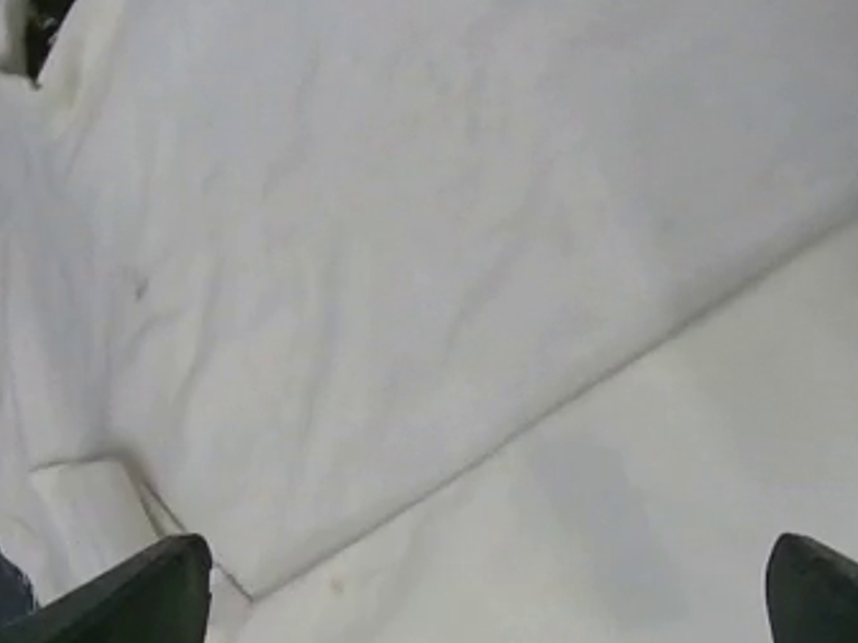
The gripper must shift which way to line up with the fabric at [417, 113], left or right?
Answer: Left.
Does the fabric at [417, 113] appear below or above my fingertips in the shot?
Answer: Above.
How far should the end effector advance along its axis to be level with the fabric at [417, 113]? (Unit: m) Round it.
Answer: About 0.19 meters.
